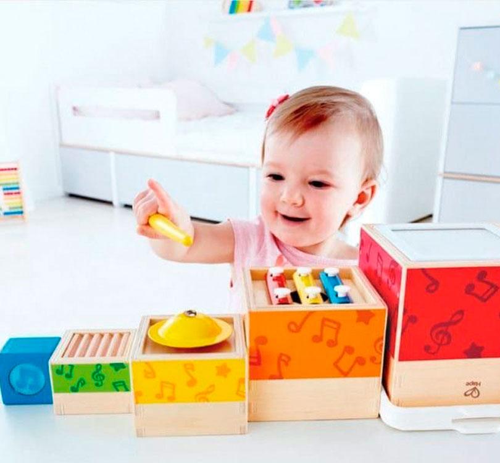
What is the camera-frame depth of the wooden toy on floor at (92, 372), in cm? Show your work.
Edges: (49, 372), (130, 372)
True span across the view ~ 7.5 cm
Span in pixels = 130 - 49 = 81 px
Focal length ~ 560 px
Distance = focal length * true span / span in pixels = 560 * 7.5 / 81 = 51.9 cm
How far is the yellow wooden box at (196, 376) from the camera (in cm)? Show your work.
Edges: (166, 317), (166, 436)
True span across the view ~ 10.2 cm
Span in pixels = 436 - 317 = 119 px
Distance = focal length * true span / span in pixels = 560 * 10.2 / 119 = 48.0 cm
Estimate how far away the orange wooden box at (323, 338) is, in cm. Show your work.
Edges: (341, 268), (340, 419)
True span across the view ~ 13.5 cm
Span in pixels = sqrt((341 - 340)**2 + (419 - 268)**2) = 151 px
Distance = focal length * true span / span in pixels = 560 * 13.5 / 151 = 50.1 cm
